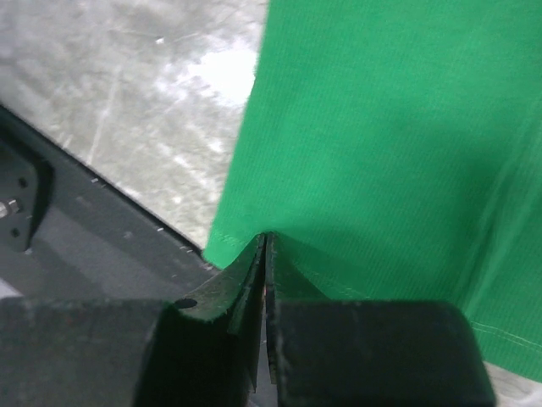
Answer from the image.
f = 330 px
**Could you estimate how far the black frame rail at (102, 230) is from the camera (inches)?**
7.6in

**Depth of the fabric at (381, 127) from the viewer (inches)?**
4.9in

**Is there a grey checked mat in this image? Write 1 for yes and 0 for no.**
0

